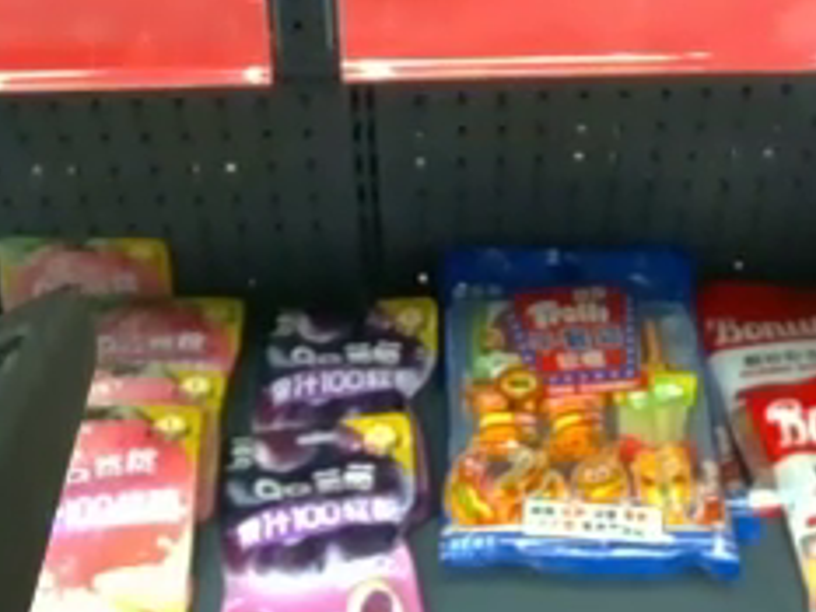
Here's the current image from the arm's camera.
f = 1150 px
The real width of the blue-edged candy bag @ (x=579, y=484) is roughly 148 mm.
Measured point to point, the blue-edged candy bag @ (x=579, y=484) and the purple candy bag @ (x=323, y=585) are 148 mm apart.
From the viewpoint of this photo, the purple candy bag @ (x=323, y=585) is 602 mm away.
